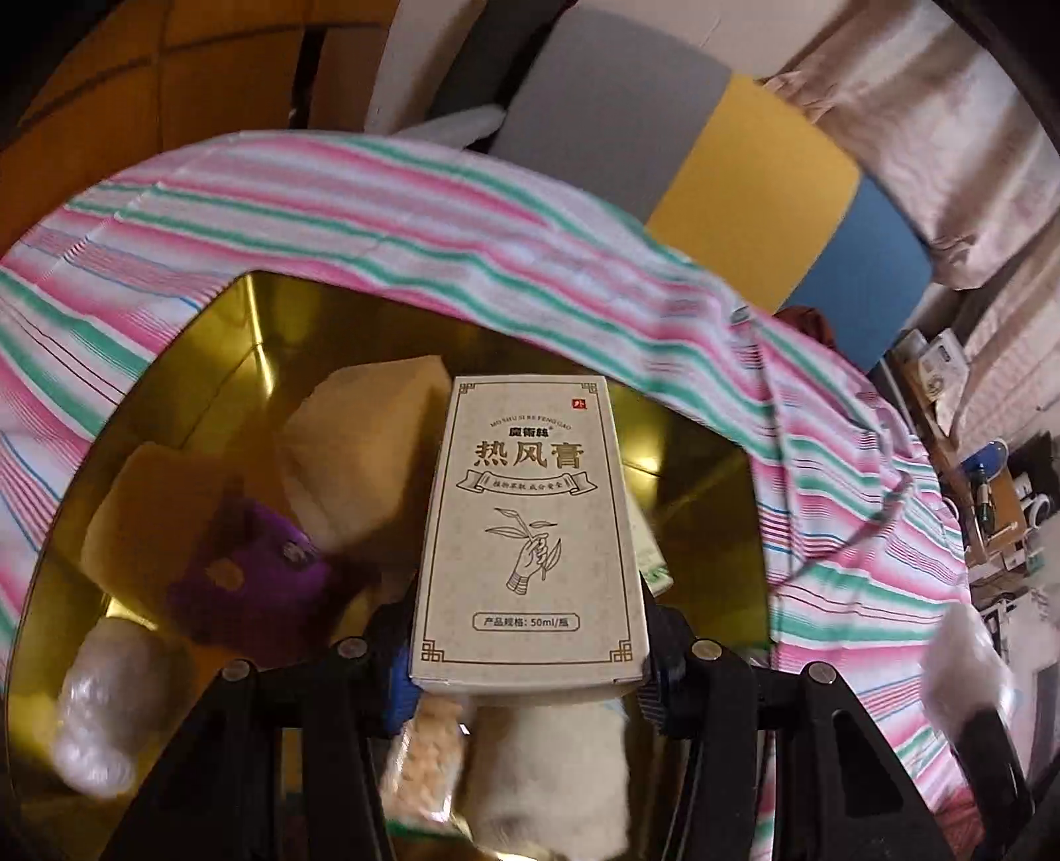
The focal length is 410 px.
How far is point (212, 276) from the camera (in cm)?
19.2
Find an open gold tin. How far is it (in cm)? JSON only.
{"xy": [252, 332], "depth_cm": 17.3}
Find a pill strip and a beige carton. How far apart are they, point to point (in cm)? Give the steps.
Pill strip: at (431, 762), depth ≈ 10.2 cm
Beige carton: at (530, 524), depth ≈ 9.9 cm
Offset across the image ≈ 8.7 cm
Depth offset = 10.2 - 9.9 = 0.3 cm
Distance = sqrt(offset across the image^2 + depth offset^2) = sqrt(8.7^2 + 0.3^2) = 8.7 cm
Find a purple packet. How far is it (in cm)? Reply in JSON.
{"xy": [252, 570], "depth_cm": 10.5}
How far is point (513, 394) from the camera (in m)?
0.125
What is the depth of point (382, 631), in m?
0.083
